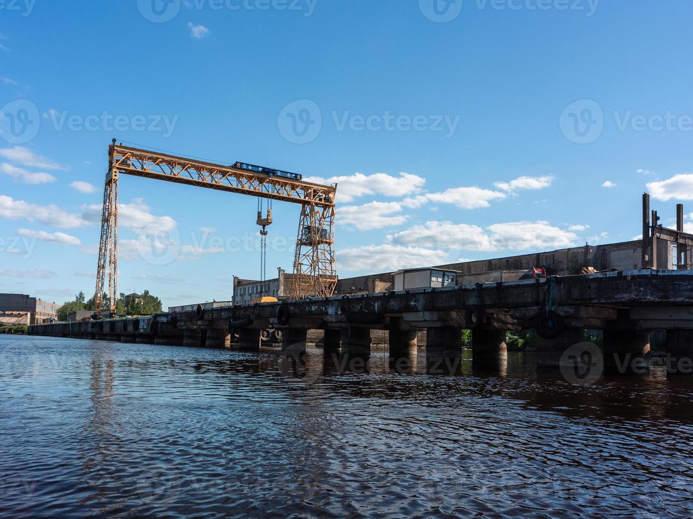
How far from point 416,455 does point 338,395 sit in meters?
7.47

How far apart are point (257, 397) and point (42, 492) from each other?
885 cm

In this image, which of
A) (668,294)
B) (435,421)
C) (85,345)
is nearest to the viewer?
(435,421)

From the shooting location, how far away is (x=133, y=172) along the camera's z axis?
52.1 metres

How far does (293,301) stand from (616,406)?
28.4 meters

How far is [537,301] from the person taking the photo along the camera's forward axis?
23.4 metres

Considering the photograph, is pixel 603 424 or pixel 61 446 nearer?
pixel 61 446

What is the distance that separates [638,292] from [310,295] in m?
47.3

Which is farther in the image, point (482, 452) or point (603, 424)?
point (603, 424)

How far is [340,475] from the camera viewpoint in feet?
24.4

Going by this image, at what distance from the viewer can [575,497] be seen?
6.79m

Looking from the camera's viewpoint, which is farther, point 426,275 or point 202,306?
point 202,306

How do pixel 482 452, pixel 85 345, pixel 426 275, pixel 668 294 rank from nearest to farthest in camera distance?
pixel 482 452 < pixel 668 294 < pixel 426 275 < pixel 85 345

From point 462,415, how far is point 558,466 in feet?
14.7

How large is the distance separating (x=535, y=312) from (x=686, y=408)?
31.1 feet

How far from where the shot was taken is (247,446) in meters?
9.01

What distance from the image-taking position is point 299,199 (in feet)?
196

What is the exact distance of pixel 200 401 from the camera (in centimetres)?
1424

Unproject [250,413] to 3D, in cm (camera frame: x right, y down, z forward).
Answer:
(-223, 358, 1224)

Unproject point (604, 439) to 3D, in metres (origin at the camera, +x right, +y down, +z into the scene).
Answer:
(4.92, 3.45, 10.22)

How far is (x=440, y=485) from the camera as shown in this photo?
7115 mm

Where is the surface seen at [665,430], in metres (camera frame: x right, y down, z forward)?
(6.65, 3.58, 11.20)

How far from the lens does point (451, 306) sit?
27.0 m
